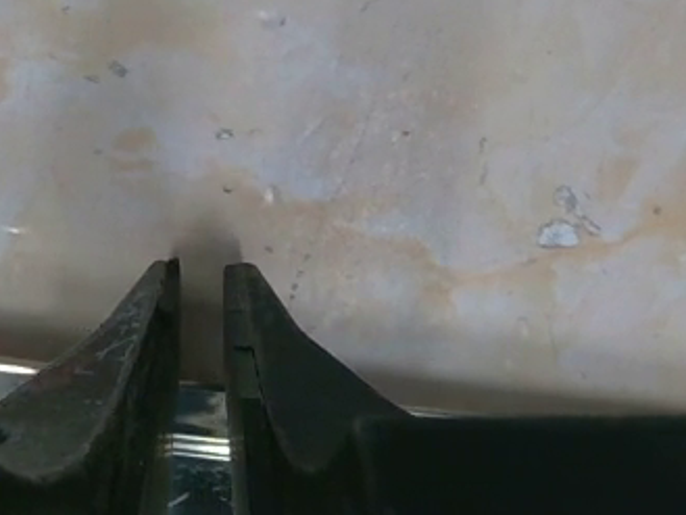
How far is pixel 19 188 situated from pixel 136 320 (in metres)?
0.043

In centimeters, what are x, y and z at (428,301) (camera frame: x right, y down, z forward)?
(1.6, 0.8, 16.3)

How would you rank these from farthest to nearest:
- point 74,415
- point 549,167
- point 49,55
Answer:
point 549,167 → point 49,55 → point 74,415

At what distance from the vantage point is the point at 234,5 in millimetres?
138

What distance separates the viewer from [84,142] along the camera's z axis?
13.9 centimetres

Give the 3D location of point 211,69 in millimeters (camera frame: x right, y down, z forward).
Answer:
(-23, -33, 140)

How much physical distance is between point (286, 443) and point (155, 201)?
0.080 metres

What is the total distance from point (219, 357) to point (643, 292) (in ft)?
0.278

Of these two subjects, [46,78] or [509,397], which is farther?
[509,397]

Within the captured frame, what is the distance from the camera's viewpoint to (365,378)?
0.539ft

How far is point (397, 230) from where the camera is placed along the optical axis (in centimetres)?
15.7

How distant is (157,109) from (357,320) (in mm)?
55

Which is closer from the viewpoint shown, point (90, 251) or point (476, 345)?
point (90, 251)

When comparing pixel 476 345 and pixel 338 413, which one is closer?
pixel 338 413

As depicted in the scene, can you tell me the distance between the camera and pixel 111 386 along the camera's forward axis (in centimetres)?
9.0

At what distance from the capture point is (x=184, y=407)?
0.153 meters

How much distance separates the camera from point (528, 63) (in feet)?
0.504

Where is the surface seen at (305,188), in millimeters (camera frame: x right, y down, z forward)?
(-7, -13, 151)

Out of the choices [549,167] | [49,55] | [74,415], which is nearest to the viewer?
[74,415]

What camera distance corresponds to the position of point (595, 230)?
166 millimetres

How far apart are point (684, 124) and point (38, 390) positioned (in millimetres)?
131

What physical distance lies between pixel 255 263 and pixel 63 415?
7.3 centimetres

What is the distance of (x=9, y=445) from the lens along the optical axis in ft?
0.238
